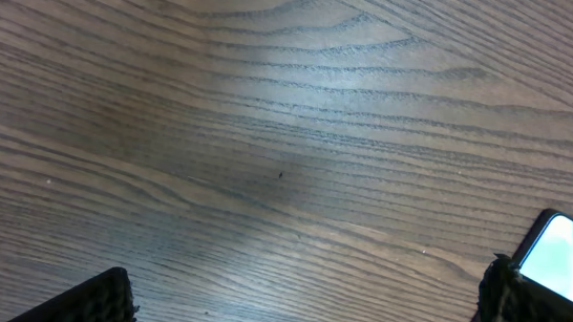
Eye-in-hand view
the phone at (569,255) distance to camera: 235mm
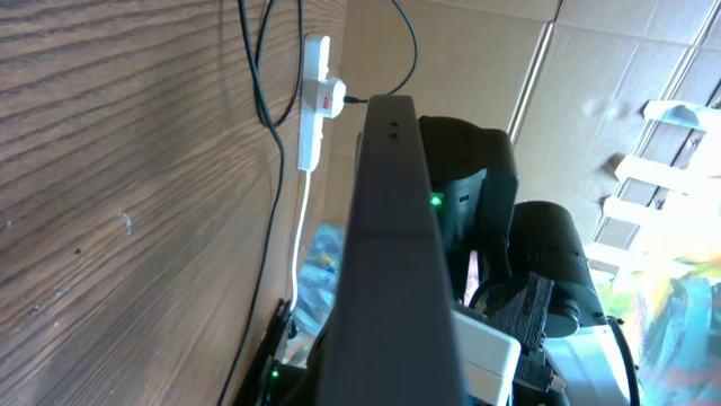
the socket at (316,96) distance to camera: 525mm
